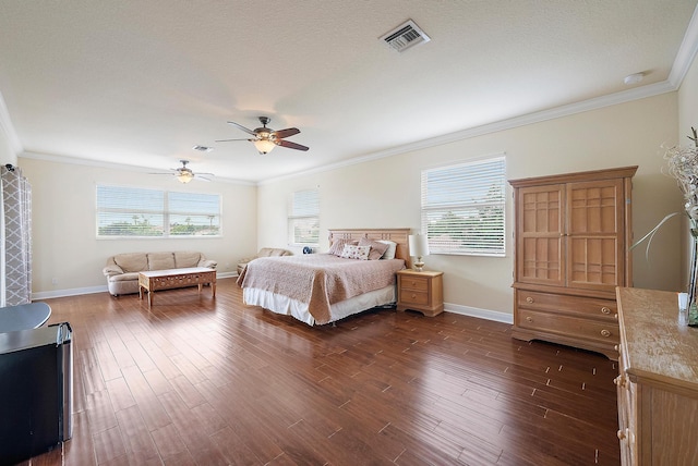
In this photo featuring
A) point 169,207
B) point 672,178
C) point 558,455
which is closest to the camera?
point 558,455

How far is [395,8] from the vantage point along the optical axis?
1856 mm

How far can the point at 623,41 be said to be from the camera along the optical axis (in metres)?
2.22

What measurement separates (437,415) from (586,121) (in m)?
3.56

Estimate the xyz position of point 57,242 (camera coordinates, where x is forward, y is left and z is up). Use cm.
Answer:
(548, 562, -18)

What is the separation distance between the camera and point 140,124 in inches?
150

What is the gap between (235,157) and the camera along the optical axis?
5.48 metres

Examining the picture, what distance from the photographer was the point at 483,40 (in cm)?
218

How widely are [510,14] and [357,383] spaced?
294 centimetres

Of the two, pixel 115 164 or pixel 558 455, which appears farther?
pixel 115 164

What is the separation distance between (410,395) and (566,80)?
10.6 feet

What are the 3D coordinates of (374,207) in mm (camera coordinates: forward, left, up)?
(5328, -480, 480)

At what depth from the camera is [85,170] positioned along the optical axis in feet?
18.9

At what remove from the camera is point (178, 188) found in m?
6.95

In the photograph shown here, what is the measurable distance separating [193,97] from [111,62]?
0.71m

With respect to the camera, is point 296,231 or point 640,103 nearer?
point 640,103

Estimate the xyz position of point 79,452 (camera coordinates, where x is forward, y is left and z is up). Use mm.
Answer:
(1630, 1547, -1259)

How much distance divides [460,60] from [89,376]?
4200 mm

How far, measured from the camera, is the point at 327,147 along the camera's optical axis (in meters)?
4.89

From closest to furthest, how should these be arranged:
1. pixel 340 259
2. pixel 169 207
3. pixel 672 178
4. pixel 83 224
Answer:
pixel 672 178, pixel 340 259, pixel 83 224, pixel 169 207

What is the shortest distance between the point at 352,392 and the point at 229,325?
2.28 m

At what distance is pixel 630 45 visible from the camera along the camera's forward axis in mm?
2260

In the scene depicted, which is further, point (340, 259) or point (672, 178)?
point (340, 259)
